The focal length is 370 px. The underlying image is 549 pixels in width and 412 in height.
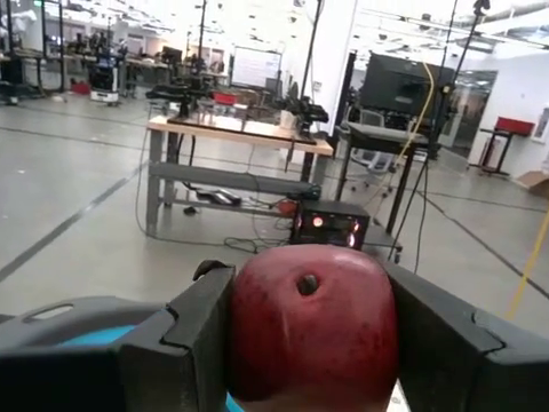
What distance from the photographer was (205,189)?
299.6 centimetres

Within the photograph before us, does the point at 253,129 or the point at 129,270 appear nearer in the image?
the point at 129,270

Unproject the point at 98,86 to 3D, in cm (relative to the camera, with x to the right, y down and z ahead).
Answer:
(-301.6, -205.3, 633.7)

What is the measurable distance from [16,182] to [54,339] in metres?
3.633

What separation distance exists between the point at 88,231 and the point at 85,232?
0.028 m

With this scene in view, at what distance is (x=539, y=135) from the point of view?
5600mm

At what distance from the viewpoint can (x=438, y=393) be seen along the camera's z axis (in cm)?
7.2

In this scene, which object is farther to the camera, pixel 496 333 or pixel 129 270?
pixel 129 270

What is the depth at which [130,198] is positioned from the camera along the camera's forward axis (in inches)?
130.23

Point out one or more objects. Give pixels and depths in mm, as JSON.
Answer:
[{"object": "glossy dark red ball", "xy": [312, 326], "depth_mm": 77}]

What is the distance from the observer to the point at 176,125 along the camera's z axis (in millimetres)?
2382

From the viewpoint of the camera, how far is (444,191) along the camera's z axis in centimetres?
525.4

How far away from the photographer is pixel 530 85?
568.0 centimetres

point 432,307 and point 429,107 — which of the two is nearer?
point 432,307

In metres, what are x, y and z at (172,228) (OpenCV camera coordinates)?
(-0.802, 0.175, 2.899)

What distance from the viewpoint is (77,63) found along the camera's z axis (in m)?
6.306

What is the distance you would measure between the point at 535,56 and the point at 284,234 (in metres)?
5.289

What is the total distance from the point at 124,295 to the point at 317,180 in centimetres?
148.5
